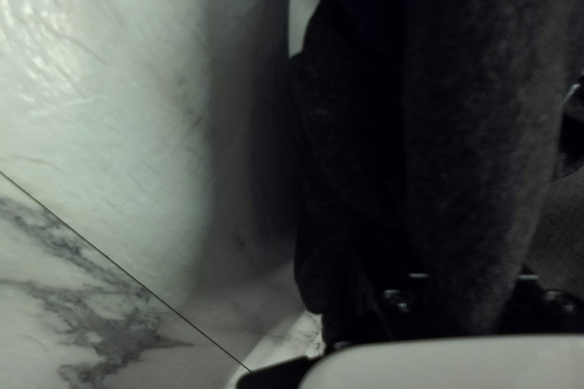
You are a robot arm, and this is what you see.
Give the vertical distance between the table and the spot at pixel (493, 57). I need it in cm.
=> 8.2
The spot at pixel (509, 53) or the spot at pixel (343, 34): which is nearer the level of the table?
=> spot at pixel (343, 34)
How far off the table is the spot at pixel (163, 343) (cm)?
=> 0.0
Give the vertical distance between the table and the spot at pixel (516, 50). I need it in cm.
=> 8.5
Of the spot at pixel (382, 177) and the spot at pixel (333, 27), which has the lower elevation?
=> spot at pixel (333, 27)
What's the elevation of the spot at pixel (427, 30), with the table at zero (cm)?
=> 6.8
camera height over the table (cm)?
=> 11.8
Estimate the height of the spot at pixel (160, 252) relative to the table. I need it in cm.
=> 0.0
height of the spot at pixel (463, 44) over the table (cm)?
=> 7.7
